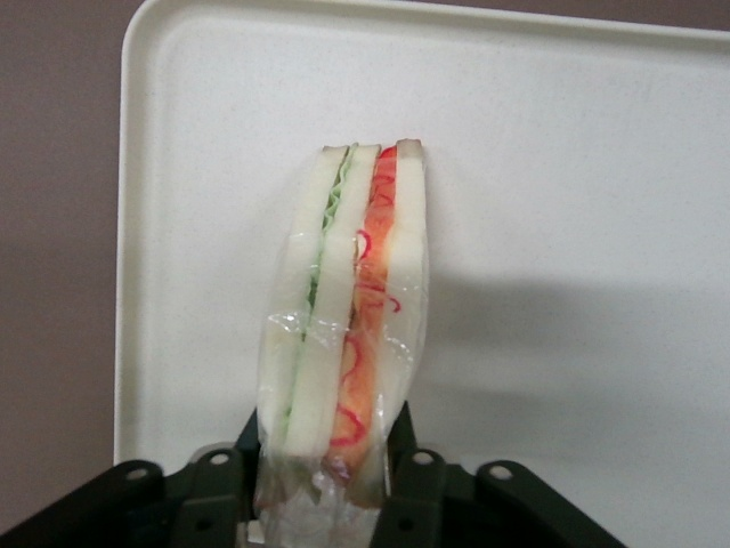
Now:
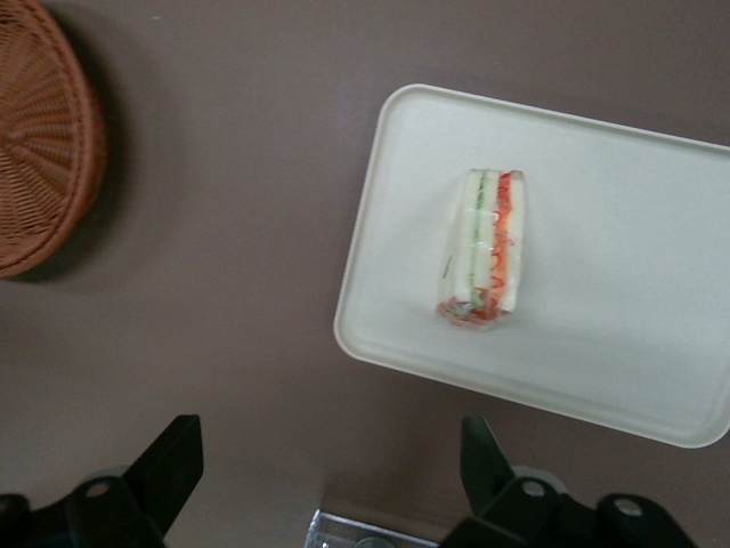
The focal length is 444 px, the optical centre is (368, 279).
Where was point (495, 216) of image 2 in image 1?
[359, 243]
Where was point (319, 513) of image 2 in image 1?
out of view
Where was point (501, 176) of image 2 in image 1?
[379, 154]
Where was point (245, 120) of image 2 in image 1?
out of view
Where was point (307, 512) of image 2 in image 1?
out of view
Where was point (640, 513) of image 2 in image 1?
on the gripper
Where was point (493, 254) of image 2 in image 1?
[347, 340]
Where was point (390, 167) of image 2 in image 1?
[170, 161]
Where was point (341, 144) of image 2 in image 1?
[73, 126]
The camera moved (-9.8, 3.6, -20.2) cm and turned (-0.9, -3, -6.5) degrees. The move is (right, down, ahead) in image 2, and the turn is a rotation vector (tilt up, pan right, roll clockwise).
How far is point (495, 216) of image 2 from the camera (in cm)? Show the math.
Match in image 1: (359, 243)
Lens distortion: small
With the camera's turn undone = (359, 243) rotated by (0.9, 3, 6.5) degrees = (387, 236)
Disparity in x = 387 - 495 = -108 px
Pixels from centre = 387 - 368 = 19 px
Depth = (focal length * move right - pixels from centre * move ahead) / disparity = (444 * (-9.8) - 19 * (-20.2)) / (-108) = (-4351.2 - (-383.8)) / (-108) = -3967.4 / (-108) = 36.7 cm
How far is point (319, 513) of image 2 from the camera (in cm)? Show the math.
Match in image 1: out of view, so can't triangulate
Depth ~ 49.1 cm
